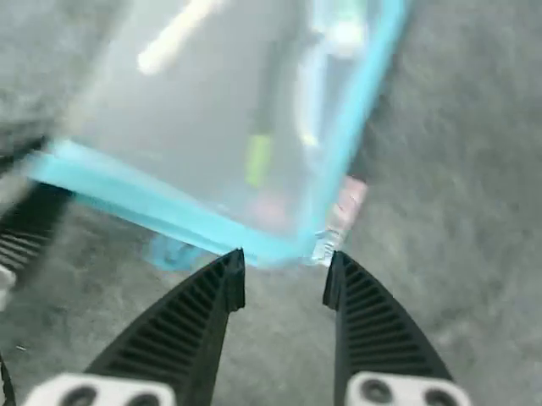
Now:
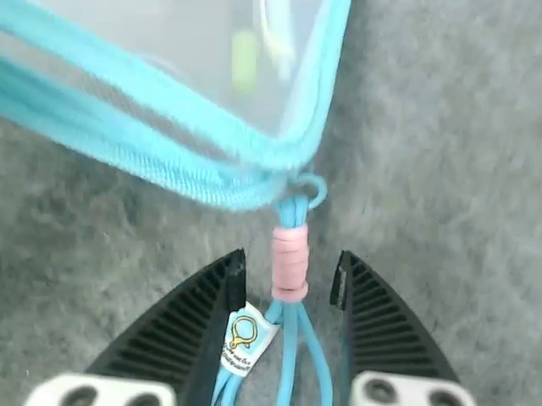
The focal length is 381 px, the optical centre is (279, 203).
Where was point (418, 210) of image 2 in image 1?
[410, 189]
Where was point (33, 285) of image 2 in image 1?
[136, 247]
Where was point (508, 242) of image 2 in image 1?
[480, 212]
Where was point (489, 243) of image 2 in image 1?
[464, 213]
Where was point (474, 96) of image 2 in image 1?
[473, 86]
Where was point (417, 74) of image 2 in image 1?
[424, 68]
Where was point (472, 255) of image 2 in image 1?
[448, 223]
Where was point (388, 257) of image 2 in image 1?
[382, 225]
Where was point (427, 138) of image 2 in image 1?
[424, 128]
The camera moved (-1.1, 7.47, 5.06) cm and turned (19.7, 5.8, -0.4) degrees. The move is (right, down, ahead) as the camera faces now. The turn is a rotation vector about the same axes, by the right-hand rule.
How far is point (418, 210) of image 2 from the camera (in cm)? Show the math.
In image 1: (410, 189)
Lens distortion: small
Without the rotation = (410, 189) rotated by (-19.7, -5.8, 0.4) degrees = (373, 323)
Disparity in y = 323 - 210 = 113 px
Pixels from centre = 323 - 203 = 120 px
Depth = (focal length * move down - pixels from centre * move ahead) / disparity = (381 * 7.47 - 120 * 5.06) / 113 = (2846.07 - 607.2) / 113 = 2238.87 / 113 = 19.8 cm
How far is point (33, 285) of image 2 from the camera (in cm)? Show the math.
In image 1: (136, 247)
Lens distortion: small
Without the rotation = (136, 247) rotated by (-19.7, -5.8, 0.4) degrees = (70, 396)
Disparity in y = 396 - 285 = 111 px
Pixels from centre = 396 - 203 = 193 px
Depth = (focal length * move down - pixels from centre * move ahead) / disparity = (381 * 7.47 - 193 * 5.06) / 111 = (2846.07 - 976.58) / 111 = 1869.49 / 111 = 16.8 cm
